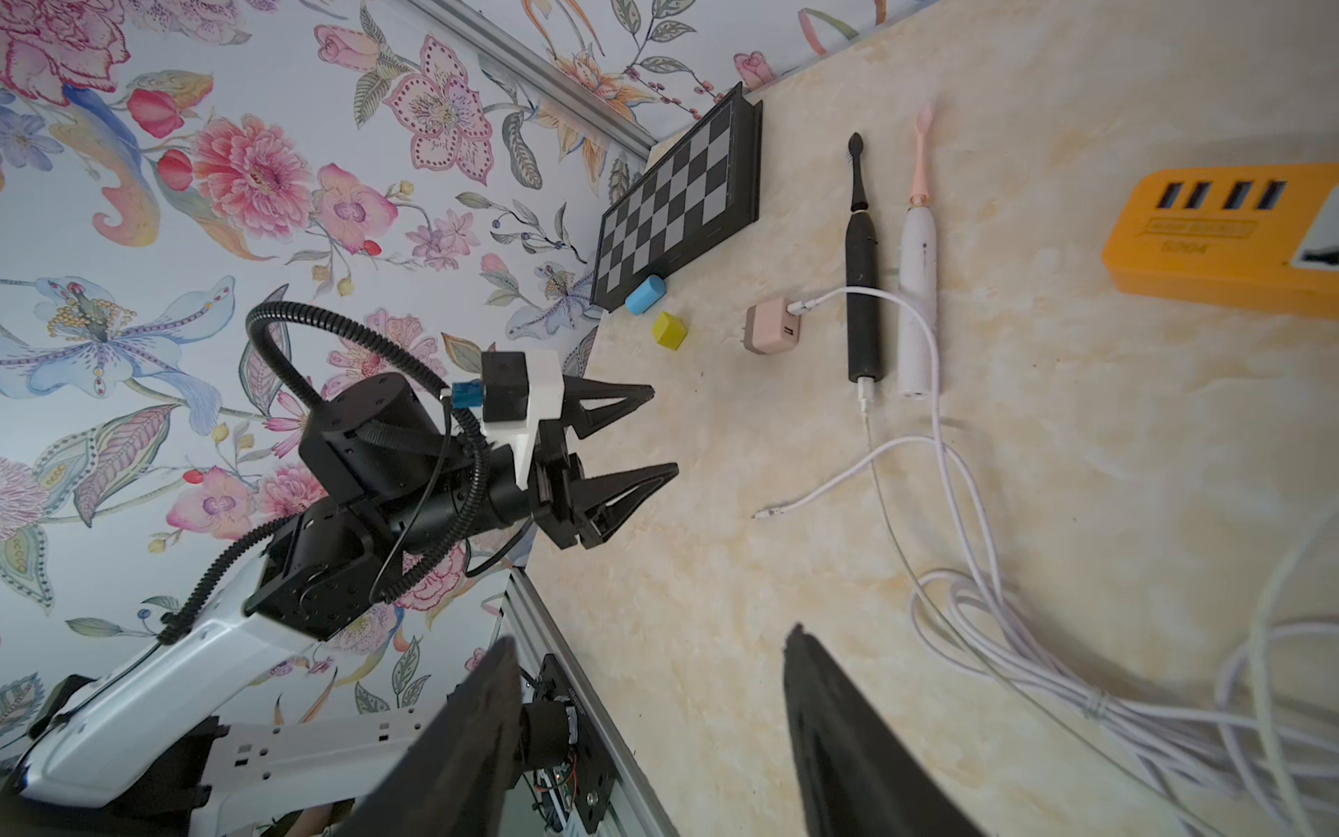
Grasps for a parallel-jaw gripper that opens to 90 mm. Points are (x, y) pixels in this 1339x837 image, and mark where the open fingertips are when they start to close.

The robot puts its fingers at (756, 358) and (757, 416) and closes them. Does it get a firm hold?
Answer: No

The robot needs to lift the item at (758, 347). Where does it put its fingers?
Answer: [[772, 296], [774, 368]]

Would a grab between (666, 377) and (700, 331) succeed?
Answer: No

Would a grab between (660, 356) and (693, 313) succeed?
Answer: Yes

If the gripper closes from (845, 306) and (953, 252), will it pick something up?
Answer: Yes

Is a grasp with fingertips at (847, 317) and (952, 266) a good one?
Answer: Yes

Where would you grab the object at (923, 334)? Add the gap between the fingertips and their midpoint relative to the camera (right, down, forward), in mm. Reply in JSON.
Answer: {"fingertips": [[842, 299], [955, 276]], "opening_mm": 86, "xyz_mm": [183, -81, 358]}

